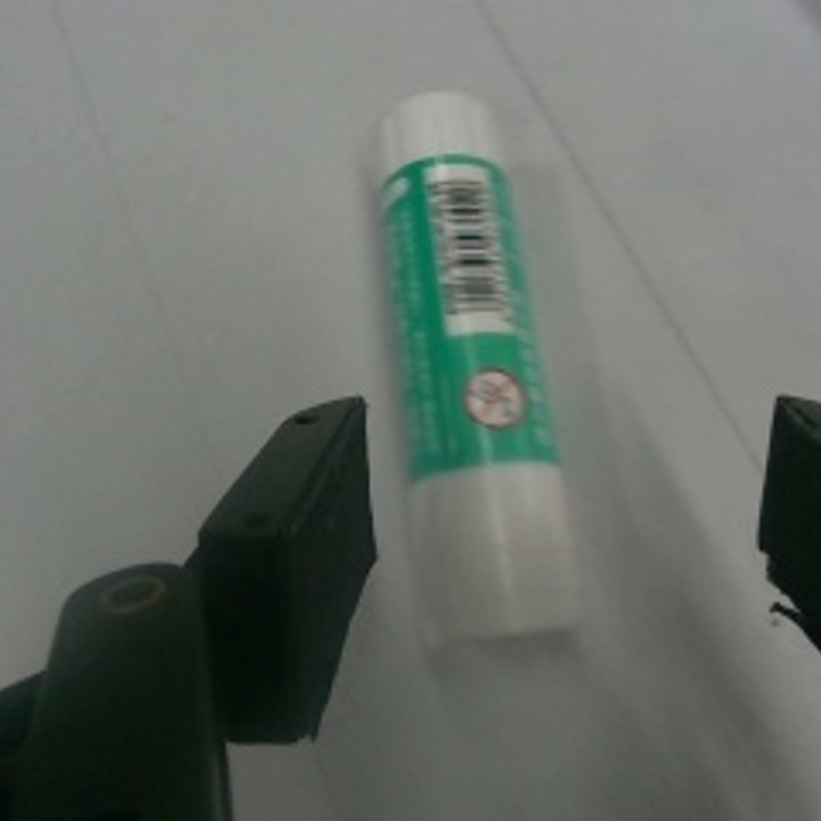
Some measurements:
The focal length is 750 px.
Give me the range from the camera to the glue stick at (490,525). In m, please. About 0.110 m from the camera.
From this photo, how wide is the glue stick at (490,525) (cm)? I'd estimate 2.2 cm.
